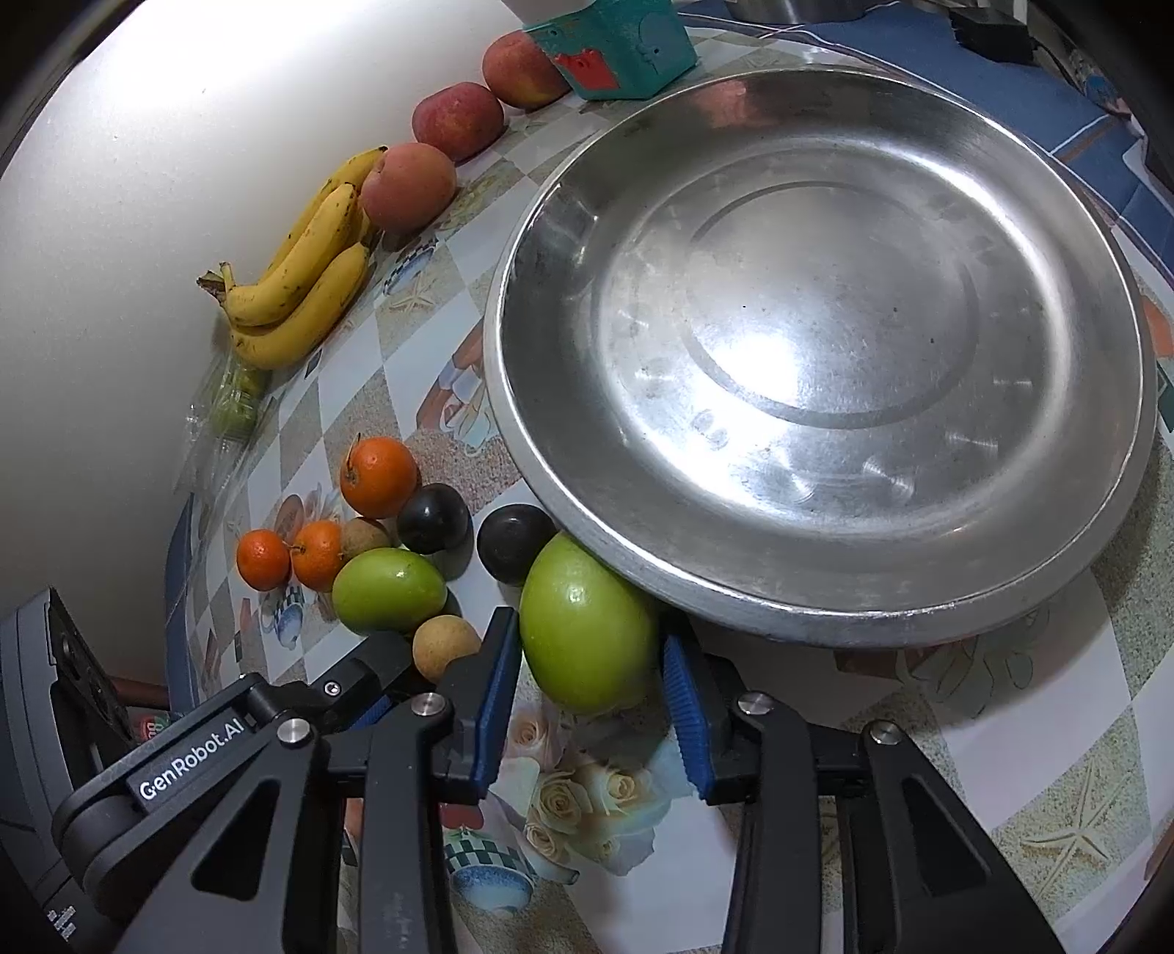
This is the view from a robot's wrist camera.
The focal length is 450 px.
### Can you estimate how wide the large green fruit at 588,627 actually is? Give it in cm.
About 4.0cm across.

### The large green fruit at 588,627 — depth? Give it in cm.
It's 10.4cm away.

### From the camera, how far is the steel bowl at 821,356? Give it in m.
That's 0.123m.

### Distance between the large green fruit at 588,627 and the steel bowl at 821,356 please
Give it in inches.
Roughly 4.3in in a straight line.

